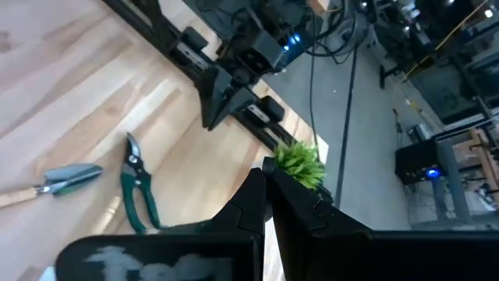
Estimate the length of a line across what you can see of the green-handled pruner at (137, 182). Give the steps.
Actual span ≈ 4.4 cm
Endpoints: (122, 187), (150, 179)
Span in the image = √((150 - 122)² + (187 - 179)²) = 29 px
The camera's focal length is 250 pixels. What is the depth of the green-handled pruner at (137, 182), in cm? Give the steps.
Depth = focal length × actual span / span in the image = 250 × 4.4 / 29 = 37.9 cm
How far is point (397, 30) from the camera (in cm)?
388.9
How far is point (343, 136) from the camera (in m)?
2.663
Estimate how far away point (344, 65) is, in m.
3.402
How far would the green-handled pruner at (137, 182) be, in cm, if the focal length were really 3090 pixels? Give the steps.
Depth = focal length × actual span / span in the image = 3090 × 4.4 / 29 = 468.8 cm
